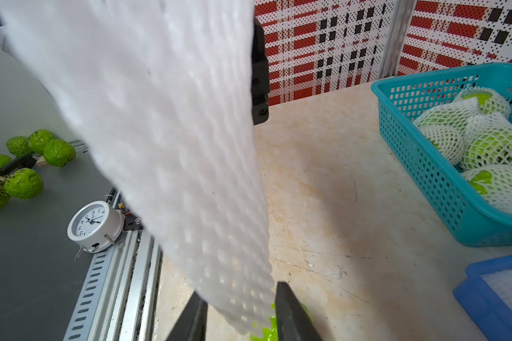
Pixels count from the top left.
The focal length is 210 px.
[INFO] the teal basket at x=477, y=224 side relative to gripper (left/right): right
[INFO] tool tip to the teal basket along axis (centimetres): 15
